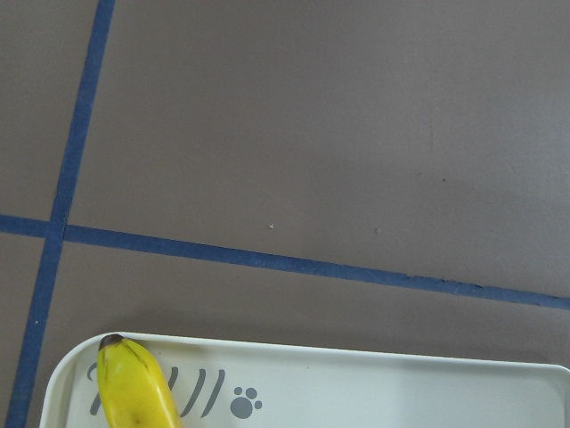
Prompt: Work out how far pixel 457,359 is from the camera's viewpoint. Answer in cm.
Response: Estimated at 29.6 centimeters.

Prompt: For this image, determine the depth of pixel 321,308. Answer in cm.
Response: It's about 28.1 centimeters away.

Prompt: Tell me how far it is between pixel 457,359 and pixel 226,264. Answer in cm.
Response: I'd say 17.9 centimeters.

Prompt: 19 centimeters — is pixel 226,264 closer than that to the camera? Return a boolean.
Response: false

